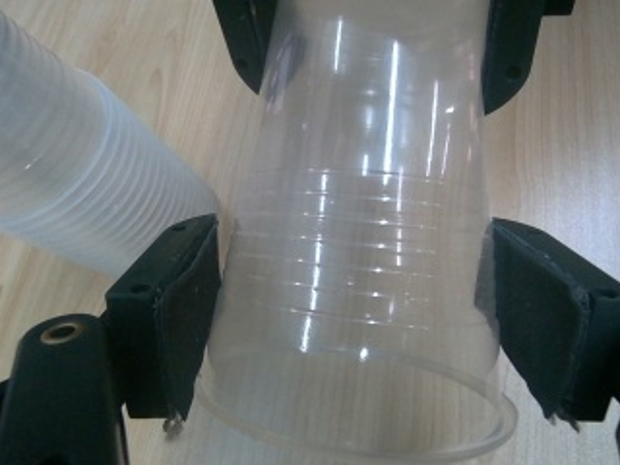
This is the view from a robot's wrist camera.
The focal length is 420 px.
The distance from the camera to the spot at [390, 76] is 81 mm.
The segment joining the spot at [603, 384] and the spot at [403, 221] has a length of 41 mm.
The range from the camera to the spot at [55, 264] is 259 mm.
